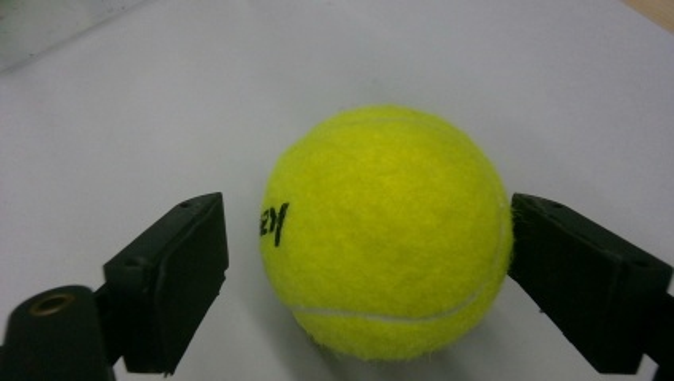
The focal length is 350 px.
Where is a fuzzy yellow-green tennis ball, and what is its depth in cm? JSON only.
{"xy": [387, 226], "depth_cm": 6.5}
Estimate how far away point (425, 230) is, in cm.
6.6
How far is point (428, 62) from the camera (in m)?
0.157
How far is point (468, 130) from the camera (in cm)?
14.4
